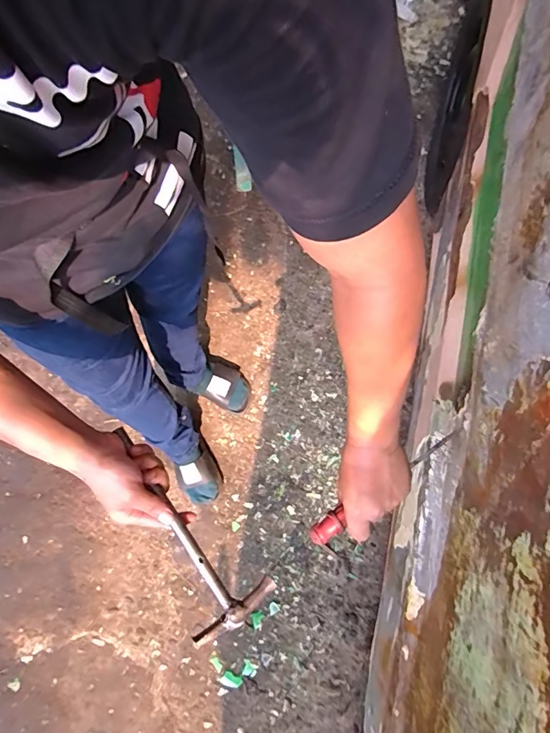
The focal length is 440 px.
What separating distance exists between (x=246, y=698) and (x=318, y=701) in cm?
17.6

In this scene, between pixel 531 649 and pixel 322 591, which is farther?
pixel 322 591

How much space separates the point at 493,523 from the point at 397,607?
32.7cm

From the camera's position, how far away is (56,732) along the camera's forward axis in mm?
1068

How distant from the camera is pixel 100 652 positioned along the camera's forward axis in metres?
1.11

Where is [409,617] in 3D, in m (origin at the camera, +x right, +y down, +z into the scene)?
(0.183, 0.341, 0.592)

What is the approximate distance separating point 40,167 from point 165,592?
1.13m

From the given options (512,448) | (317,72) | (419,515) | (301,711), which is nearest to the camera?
(317,72)

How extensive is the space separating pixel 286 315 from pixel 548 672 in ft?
3.50

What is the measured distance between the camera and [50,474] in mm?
1199

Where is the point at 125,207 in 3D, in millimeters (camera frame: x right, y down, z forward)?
(-152, -163, 445)

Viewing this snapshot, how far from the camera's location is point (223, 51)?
16.6 centimetres

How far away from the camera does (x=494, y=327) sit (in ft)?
1.54

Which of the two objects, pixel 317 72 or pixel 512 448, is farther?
pixel 512 448

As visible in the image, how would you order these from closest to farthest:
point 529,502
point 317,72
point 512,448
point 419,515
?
point 317,72 → point 529,502 → point 512,448 → point 419,515

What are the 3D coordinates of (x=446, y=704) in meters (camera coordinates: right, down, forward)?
(0.163, 0.322, 0.414)

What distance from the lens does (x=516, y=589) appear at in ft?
1.08

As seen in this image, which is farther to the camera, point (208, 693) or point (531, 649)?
point (208, 693)

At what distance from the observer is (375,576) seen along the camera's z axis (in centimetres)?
113.1

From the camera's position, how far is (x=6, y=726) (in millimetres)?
1078

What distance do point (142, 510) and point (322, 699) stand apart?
3.014ft

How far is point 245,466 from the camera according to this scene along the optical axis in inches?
47.32

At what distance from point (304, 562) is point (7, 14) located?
1190 mm
